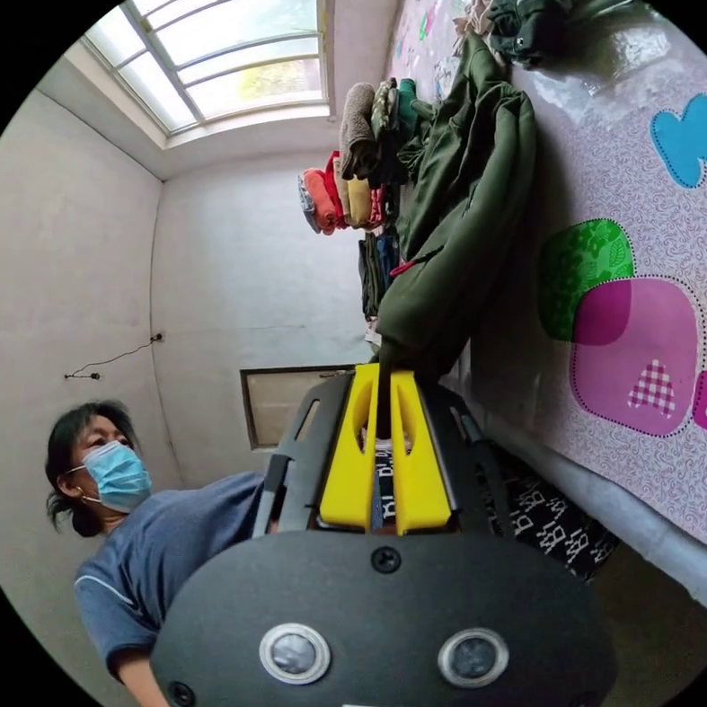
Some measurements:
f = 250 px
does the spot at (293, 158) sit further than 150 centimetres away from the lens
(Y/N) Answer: Y
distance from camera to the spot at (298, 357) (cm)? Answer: 276.7 centimetres
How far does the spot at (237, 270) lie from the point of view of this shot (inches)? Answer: 101.3 inches
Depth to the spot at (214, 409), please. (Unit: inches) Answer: 108.7 inches
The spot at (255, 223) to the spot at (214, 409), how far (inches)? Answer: 85.7 inches
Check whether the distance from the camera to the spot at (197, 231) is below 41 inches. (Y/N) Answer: N
